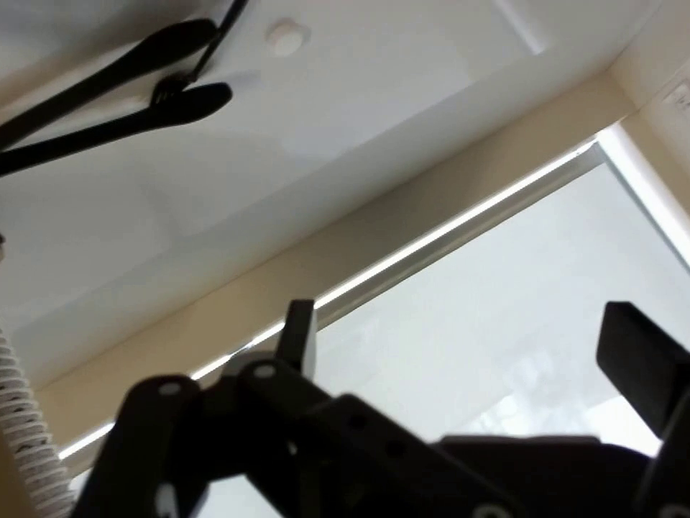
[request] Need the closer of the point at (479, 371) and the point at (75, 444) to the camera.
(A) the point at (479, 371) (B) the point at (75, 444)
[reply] B
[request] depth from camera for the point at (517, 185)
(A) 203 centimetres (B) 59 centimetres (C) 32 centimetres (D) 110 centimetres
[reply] D
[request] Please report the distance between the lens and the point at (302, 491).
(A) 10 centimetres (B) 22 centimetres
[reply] A
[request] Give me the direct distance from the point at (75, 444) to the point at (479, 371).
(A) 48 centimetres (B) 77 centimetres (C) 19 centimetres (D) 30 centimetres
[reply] B
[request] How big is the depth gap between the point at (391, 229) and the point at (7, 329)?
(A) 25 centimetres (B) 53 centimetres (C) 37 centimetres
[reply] C
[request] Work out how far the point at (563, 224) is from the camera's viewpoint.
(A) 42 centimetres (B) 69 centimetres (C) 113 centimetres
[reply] C
